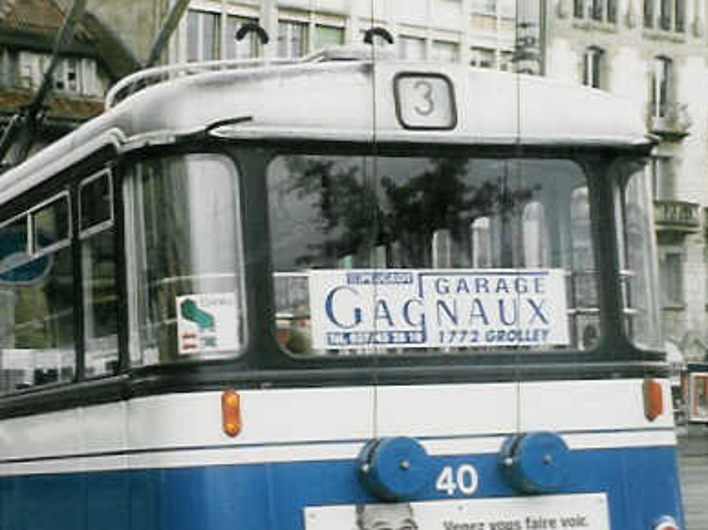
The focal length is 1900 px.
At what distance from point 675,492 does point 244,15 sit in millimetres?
6979

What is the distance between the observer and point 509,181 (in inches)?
301

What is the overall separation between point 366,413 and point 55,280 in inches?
66.5

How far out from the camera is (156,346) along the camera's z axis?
283 inches

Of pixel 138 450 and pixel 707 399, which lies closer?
pixel 138 450

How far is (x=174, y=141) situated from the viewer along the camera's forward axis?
23.7ft

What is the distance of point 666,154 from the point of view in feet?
28.5

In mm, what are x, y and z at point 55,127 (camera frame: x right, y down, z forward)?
(-1723, -800, 10914)

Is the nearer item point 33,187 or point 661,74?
point 33,187

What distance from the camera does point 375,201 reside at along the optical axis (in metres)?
7.39

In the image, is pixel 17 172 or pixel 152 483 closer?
pixel 152 483

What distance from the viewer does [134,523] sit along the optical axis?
23.7 ft

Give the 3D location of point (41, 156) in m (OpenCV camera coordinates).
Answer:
(-1.40, -0.49, 8.42)

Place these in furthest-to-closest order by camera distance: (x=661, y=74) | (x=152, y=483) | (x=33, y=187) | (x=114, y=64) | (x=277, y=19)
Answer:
(x=661, y=74) → (x=277, y=19) → (x=114, y=64) → (x=33, y=187) → (x=152, y=483)

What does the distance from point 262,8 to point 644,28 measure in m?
3.30

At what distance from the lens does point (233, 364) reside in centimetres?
708

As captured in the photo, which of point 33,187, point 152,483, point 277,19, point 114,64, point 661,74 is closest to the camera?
point 152,483

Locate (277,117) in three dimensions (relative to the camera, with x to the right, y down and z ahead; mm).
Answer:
(-297, -569, 7342)

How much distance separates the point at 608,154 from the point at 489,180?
57 centimetres

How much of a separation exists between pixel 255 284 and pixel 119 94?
1249 millimetres

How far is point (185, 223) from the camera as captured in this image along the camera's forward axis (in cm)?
720

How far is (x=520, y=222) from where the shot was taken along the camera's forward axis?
25.0ft

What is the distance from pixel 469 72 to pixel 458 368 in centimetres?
123
